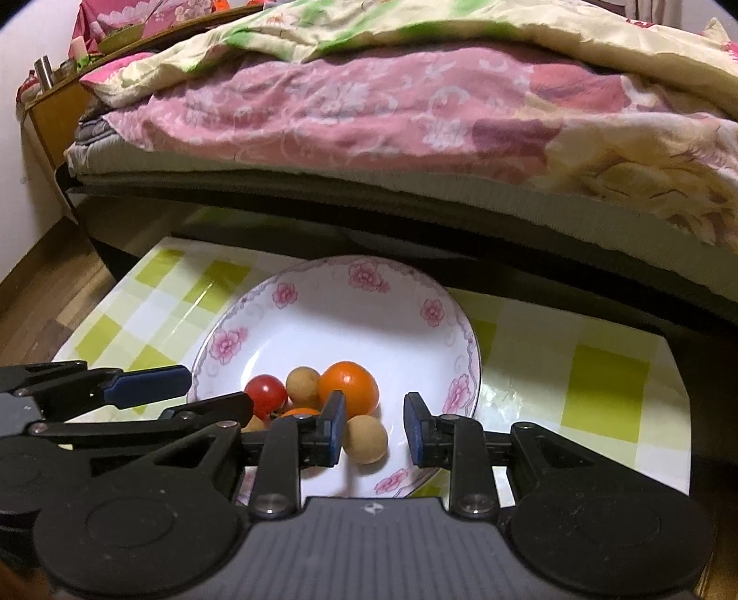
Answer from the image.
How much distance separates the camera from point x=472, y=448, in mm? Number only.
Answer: 78
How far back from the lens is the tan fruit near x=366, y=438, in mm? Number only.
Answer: 166
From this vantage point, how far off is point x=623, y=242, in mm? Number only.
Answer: 156
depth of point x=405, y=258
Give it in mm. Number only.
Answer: 248
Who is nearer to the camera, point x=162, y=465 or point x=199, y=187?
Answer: point x=162, y=465
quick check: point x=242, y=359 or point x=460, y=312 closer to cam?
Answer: point x=460, y=312
